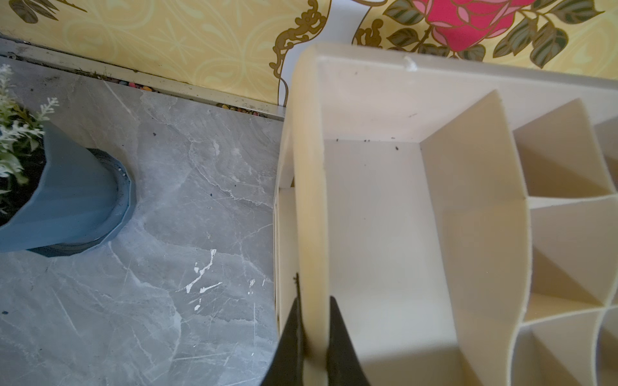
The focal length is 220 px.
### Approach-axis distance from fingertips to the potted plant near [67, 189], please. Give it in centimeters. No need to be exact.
The potted plant near [67, 189] is 12 centimeters ahead.

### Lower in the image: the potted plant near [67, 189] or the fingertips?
In the image, the fingertips appear lower than the potted plant near [67, 189].

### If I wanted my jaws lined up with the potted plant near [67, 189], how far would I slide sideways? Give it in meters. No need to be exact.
Probably 0.23 meters left.

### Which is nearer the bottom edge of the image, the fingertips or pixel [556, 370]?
Pixel [556, 370] is closer to the bottom edge than the fingertips.

